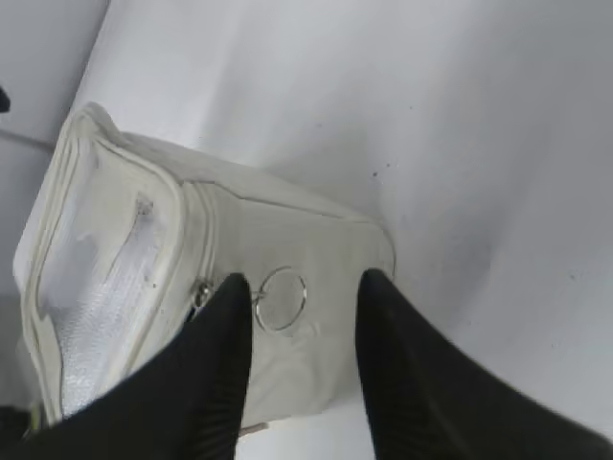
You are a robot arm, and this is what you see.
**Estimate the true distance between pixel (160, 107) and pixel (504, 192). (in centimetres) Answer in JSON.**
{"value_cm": 36}

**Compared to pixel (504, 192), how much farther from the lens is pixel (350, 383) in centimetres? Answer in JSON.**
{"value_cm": 4}

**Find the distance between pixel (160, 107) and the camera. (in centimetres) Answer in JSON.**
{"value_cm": 48}

